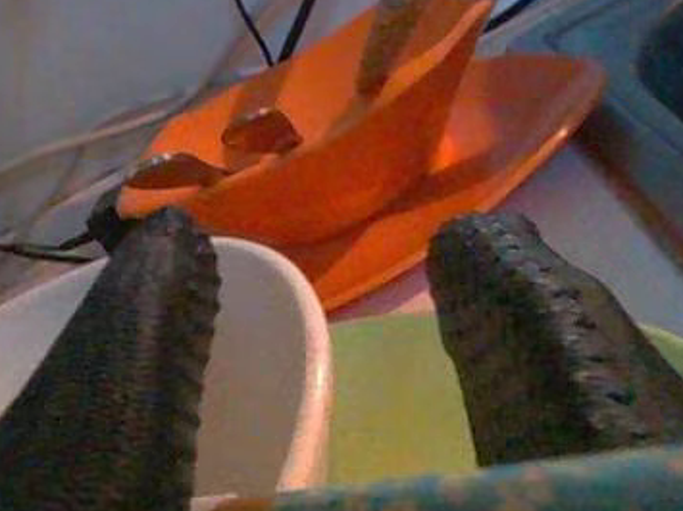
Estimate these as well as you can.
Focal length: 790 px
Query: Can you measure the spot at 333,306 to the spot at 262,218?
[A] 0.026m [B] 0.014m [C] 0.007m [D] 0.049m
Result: D
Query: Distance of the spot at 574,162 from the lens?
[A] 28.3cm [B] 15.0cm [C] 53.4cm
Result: A
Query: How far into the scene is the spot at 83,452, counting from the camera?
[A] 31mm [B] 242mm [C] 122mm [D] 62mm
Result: D
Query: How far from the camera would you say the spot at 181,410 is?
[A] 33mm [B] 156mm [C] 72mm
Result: C
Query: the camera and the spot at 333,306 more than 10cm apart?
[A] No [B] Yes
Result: B
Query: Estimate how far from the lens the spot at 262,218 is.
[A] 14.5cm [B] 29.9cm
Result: B
